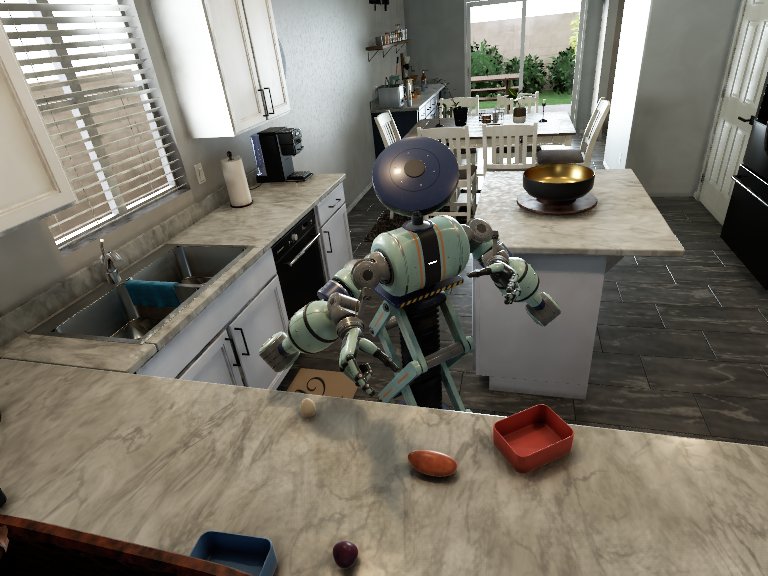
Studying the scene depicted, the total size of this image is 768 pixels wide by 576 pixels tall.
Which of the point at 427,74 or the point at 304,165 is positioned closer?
the point at 304,165

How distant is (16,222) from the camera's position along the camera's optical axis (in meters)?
1.52

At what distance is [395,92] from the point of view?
5918 millimetres

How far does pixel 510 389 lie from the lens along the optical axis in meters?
2.60

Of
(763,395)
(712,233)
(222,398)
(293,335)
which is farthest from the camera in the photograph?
(712,233)

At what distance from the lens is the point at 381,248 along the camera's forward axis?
1.48 meters

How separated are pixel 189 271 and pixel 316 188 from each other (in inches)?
41.73

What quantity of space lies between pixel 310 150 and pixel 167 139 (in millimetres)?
1843

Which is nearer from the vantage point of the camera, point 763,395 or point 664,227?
point 664,227

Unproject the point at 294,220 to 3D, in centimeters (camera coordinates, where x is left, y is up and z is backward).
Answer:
(52.2, 39.3, -272.4)

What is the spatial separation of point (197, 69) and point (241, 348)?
5.074 feet

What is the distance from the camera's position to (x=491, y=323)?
2417 mm

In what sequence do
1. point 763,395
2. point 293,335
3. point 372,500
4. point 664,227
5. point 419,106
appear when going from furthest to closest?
point 419,106, point 763,395, point 664,227, point 293,335, point 372,500

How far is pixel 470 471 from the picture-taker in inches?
43.12

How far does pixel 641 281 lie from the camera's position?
137.51 inches

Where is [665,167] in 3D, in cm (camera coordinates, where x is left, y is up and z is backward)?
(-288.1, 123.3, -478.4)

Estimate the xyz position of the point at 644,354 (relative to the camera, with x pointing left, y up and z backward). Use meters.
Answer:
(-1.546, -0.395, -2.775)

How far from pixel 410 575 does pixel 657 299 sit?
3044 mm

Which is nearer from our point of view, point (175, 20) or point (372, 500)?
point (372, 500)

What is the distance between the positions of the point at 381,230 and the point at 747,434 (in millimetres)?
3394

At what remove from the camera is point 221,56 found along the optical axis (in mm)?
2512

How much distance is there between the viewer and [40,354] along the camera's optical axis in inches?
67.46

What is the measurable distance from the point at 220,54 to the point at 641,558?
2.75 m
